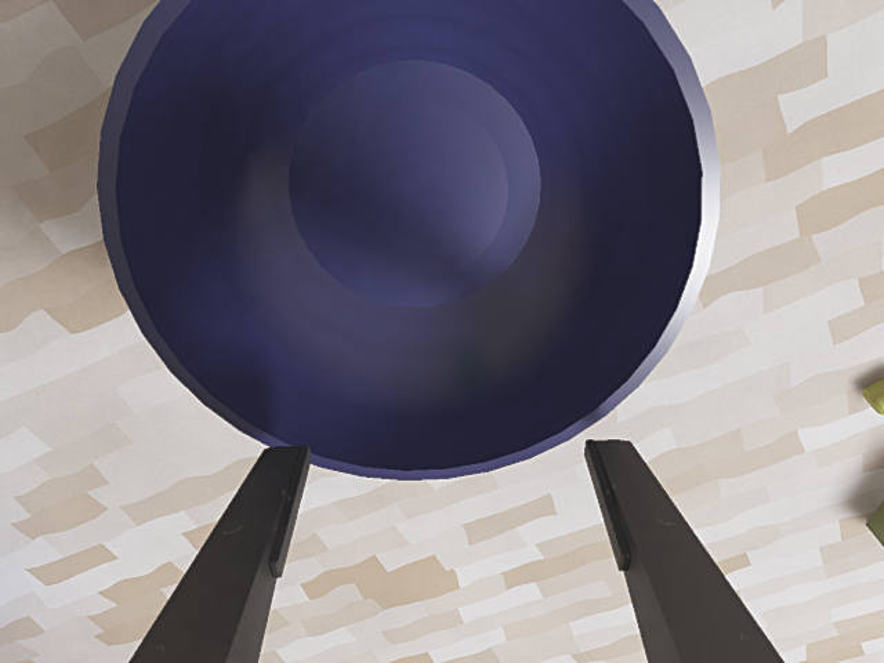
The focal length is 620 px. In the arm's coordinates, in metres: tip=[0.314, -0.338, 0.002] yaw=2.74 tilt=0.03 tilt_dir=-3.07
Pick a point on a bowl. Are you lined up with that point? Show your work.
Bowl: pixel (409, 218)
Going straight down, the gripper lands at: (442, 372)
Gap right in the picture ≈ -0.006 m
Gap up in the picture ≈ 0.035 m
Picture right, in the arm's axes = (cos(yaw), sin(yaw)) = (cos(2.74), sin(2.74)) = (-0.920, 0.391)
Picture up, in the arm's axes = (-sin(yaw), cos(yaw)) = (-0.391, -0.920)
Move = gap right · picture right + gap up · picture up = -0.006 · (-0.920, 0.391) + 0.035 · (-0.391, -0.920) = (-0.008, -0.035) m
Goal = tip + move = (0.314, -0.338) + (-0.008, -0.035) = (0.306, -0.373) m
Length of the move = √((-0.008)² + (-0.035)²) = 0.036 m
Lined up (within 0.02 m)? 0.036 ≥ 0.02, so no
